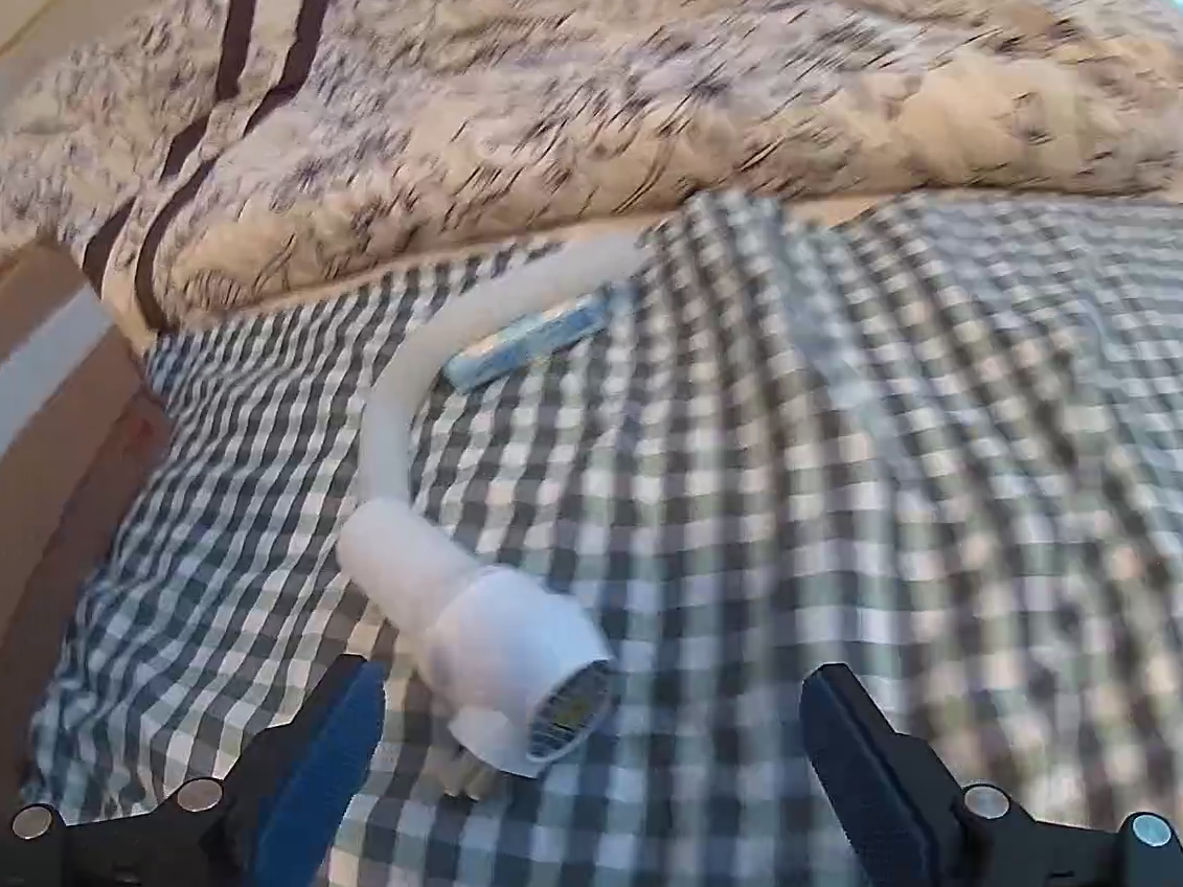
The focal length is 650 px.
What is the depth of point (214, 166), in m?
0.48
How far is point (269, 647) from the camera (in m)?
0.21
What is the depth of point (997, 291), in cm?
23.4
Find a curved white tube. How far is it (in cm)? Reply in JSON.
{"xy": [416, 388], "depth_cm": 27.9}
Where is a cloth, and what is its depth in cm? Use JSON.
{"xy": [960, 524], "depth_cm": 17.8}
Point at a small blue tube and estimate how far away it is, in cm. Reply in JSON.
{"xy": [531, 336], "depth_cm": 27.3}
